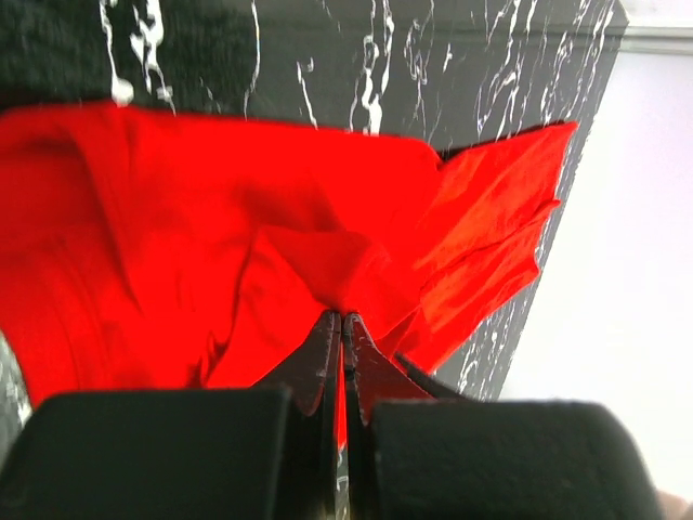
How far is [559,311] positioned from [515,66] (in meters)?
0.568

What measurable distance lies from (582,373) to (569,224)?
0.943ft

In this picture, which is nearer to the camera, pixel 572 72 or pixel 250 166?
pixel 250 166

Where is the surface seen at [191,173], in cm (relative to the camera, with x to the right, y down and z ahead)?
(-5.9, -3.4, 15.8)

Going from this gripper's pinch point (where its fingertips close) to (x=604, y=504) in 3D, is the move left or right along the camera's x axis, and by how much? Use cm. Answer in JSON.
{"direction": "right", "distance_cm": 2.0}

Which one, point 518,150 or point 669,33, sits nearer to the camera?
point 518,150

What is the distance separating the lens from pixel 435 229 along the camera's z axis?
330mm

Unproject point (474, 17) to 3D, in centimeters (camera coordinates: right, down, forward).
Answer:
(8.7, -16.9, 28.6)

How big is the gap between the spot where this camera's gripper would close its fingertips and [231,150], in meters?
0.081

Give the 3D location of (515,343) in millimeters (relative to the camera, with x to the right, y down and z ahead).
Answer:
(317, 151, 795)

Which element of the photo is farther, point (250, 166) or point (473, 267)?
point (473, 267)

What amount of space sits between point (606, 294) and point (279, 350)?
724 mm

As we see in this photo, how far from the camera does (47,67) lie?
0.396 ft

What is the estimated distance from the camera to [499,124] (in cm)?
38.1

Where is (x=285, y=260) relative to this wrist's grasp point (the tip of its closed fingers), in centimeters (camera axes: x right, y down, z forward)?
(-2.7, -2.1, 4.8)

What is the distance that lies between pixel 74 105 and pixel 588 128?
27.72 inches

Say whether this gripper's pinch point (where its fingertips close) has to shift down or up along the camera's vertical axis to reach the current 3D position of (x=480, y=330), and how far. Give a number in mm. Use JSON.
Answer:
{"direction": "down", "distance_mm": 72}

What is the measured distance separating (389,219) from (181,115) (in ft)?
0.506

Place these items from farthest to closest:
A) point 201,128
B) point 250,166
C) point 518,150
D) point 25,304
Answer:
point 518,150 → point 250,166 → point 201,128 → point 25,304

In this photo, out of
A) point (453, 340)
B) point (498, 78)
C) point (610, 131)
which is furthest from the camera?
point (610, 131)

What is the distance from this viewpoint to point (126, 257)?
0.485ft

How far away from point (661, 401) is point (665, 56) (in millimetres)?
566

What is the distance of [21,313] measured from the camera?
0.134m

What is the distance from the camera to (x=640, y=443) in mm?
766

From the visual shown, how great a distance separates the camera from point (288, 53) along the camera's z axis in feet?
0.598

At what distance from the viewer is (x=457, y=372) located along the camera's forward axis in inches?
22.03

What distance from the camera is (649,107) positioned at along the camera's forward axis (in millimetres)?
656
